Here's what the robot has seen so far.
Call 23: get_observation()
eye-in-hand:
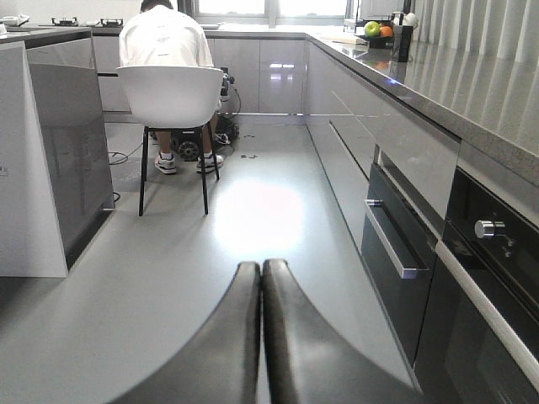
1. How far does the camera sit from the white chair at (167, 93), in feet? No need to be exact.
7
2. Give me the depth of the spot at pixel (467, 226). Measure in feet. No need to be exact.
3
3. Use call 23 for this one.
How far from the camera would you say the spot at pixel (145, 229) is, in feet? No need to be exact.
7
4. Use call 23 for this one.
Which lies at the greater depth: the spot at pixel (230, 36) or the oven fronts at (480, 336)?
spot at pixel (230, 36)
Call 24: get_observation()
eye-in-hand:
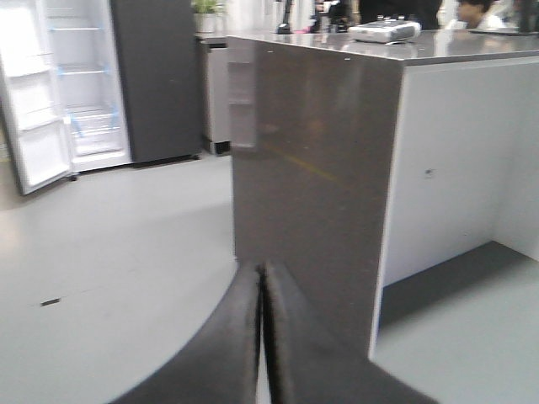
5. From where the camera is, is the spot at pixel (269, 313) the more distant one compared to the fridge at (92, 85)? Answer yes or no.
No
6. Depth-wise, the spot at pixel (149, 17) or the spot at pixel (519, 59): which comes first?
spot at pixel (519, 59)
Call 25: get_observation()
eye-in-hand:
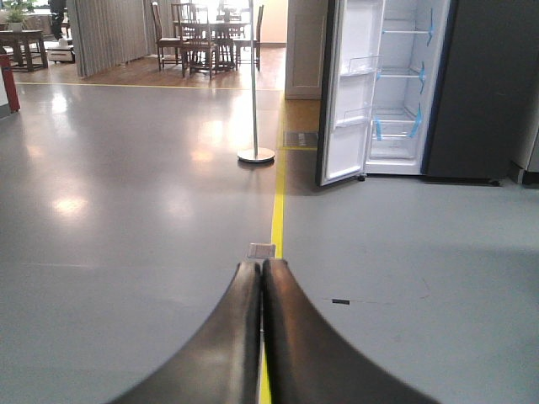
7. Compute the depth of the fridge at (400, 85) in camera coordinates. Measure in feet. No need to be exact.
9
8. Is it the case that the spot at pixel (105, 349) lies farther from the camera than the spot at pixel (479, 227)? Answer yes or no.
No
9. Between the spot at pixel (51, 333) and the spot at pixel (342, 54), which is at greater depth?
spot at pixel (342, 54)
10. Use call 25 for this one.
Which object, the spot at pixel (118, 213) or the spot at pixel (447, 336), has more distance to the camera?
spot at pixel (118, 213)
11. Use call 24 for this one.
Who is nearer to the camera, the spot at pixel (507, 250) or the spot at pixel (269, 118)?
spot at pixel (269, 118)
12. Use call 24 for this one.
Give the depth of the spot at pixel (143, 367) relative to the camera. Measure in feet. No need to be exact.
4
